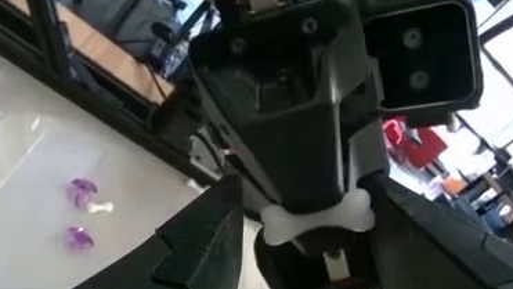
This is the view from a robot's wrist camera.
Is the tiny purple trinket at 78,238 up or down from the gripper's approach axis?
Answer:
In gripper coordinates, pointing straight at the tiny purple trinket at 78,238 requires the gripper to move down.
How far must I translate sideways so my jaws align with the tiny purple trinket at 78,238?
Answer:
The left/right displacement of the tiny purple trinket at 78,238 relative to the tool tip is 17 cm to the left.
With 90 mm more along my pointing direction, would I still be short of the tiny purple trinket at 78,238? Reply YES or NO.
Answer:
YES.
